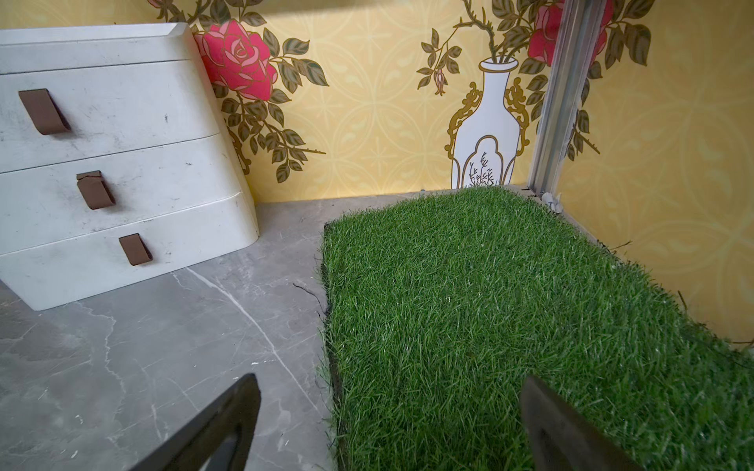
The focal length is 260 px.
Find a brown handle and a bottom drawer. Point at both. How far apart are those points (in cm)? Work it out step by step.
Brown handle: at (92, 187), depth ≈ 30.1 cm
Bottom drawer: at (77, 260), depth ≈ 32.5 cm
Gap in the image plane ≈ 9.3 cm
Depth gap = 32.5 - 30.1 = 2.4 cm
Distance = √(gap in the image plane² + depth gap²) = √(9.3² + 2.4²) = 9.6 cm
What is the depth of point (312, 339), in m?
0.274
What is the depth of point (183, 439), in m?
0.064
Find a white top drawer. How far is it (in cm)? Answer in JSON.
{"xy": [140, 105], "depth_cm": 29.7}
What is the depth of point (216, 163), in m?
0.358
